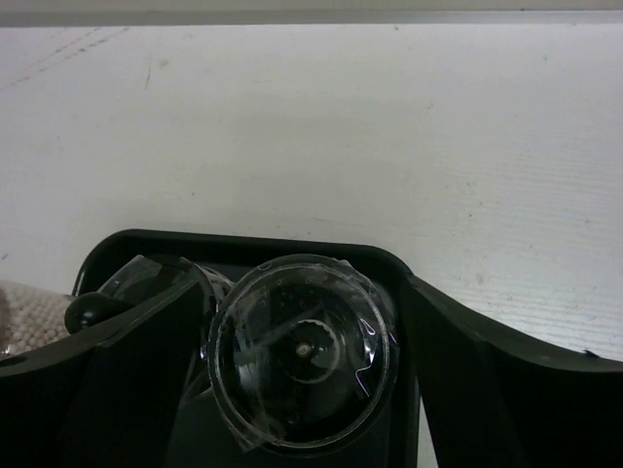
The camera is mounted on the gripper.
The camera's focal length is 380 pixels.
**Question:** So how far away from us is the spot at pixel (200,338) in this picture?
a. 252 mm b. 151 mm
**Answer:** b. 151 mm

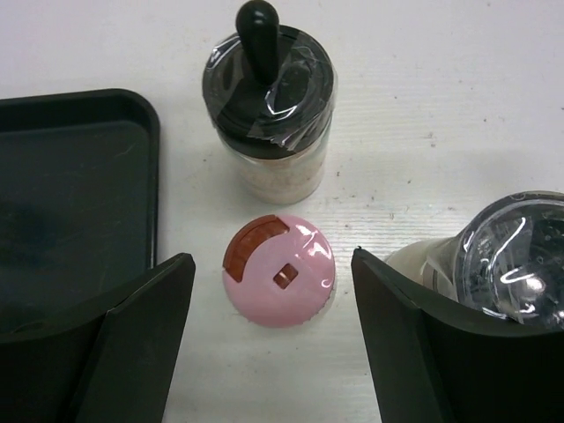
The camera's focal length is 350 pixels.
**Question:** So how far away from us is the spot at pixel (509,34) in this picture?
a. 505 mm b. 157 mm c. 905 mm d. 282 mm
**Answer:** d. 282 mm

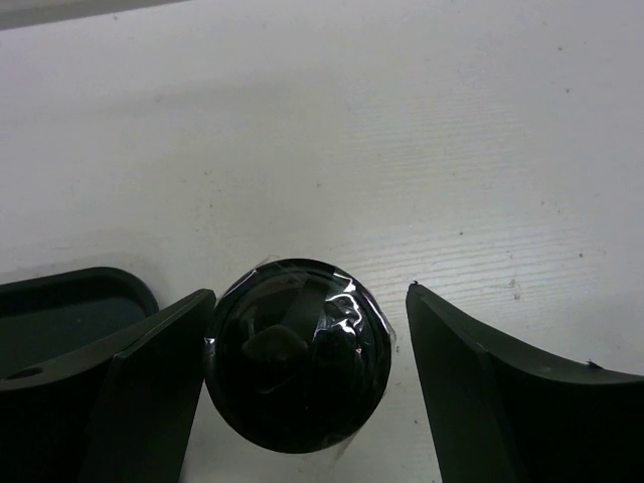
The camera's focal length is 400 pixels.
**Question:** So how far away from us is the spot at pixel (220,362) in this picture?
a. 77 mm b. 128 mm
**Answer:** b. 128 mm

